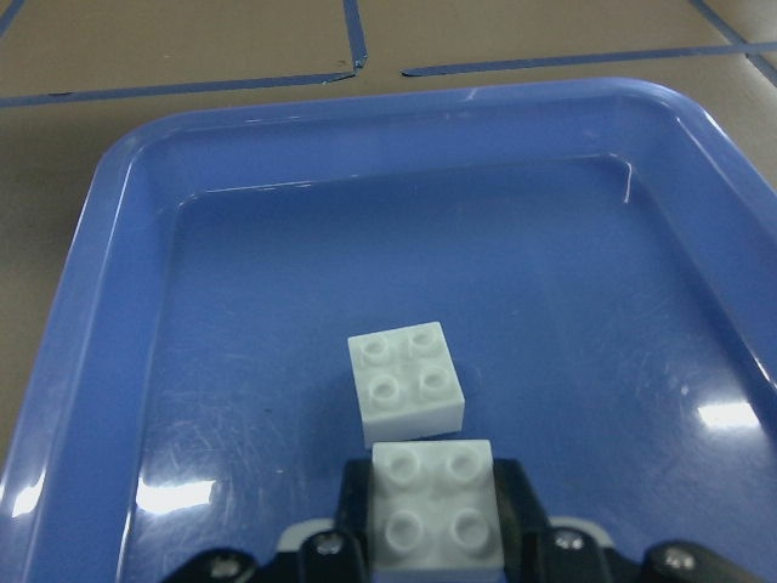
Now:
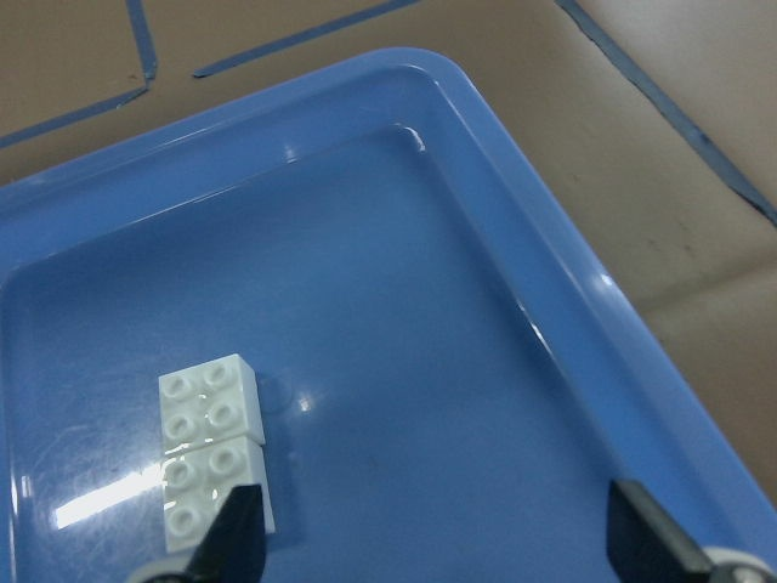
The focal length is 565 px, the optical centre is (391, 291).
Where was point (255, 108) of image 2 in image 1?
[487, 100]
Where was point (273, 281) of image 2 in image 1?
[469, 266]
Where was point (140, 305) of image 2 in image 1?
[322, 255]
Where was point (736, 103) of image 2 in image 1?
out of view
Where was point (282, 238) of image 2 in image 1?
[482, 229]
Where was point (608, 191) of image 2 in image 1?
out of view
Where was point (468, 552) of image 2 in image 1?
out of view
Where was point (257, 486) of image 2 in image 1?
on the gripper
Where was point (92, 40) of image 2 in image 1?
[306, 25]
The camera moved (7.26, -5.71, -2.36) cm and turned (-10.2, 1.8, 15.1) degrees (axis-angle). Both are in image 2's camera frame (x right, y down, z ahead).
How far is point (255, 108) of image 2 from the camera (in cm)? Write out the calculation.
Match in image 1: (487, 100)
Lens distortion: small
Corrected for the turn = (487, 100) rotated by (10.2, -1.8, -15.1) degrees = (405, -37)
Parallax in x = 405 - 255 = 150 px
Pixels from centre = 405 - 391 = 14 px
Depth = (focal length * move right - pixels from centre * move ahead) / parallax = (565 * 7.26 - 14 * (-2.36)) / 150 = (4101.9 - (-33.04)) / 150 = 4134.94 / 150 = 27.6 cm
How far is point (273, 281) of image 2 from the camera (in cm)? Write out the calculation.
Match in image 1: (469, 266)
Lens distortion: small
Corrected for the turn = (469, 266) rotated by (10.2, -1.8, -15.1) degrees = (430, 147)
Parallax in x = 430 - 273 = 157 px
Pixels from centre = 430 - 391 = 39 px
Depth = (focal length * move right - pixels from centre * move ahead) / parallax = (565 * 7.26 - 39 * (-2.36)) / 157 = (4101.9 - (-92.04)) / 157 = 4193.94 / 157 = 26.7 cm
